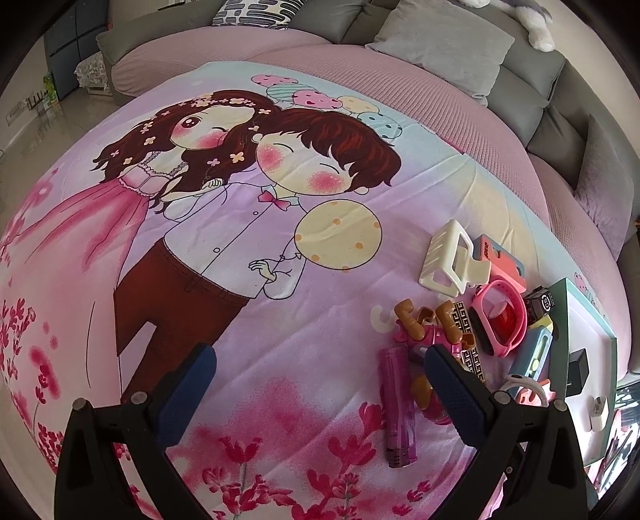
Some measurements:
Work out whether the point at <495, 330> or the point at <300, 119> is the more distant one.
The point at <300, 119>

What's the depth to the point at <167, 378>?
2.9 in

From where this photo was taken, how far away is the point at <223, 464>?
3.9 in

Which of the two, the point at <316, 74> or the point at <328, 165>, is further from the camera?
The point at <316, 74>

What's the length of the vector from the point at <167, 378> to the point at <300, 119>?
10.1 in

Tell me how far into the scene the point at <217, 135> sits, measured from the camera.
7.7 in

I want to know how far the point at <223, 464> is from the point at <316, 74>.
20.4 in

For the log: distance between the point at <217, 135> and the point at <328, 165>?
4.5 in

